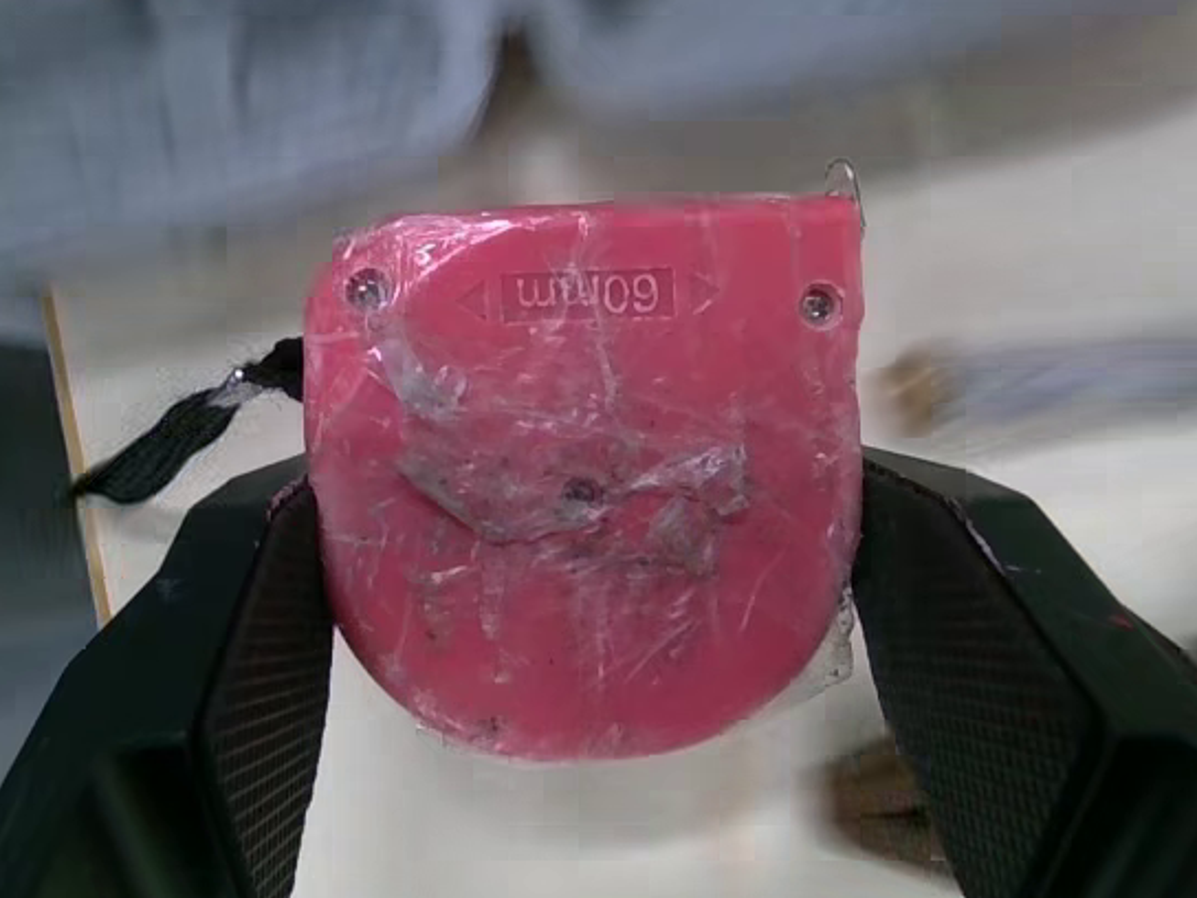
[request] From this photo, how wide is the pink tape measure near (584, 423)?
a: 14 cm b: 22 cm c: 9 cm d: 5 cm
[reply] d
[request] What's the camera depth reading for the pink tape measure near (584, 423)?
a: 8 cm b: 5 cm
[reply] a
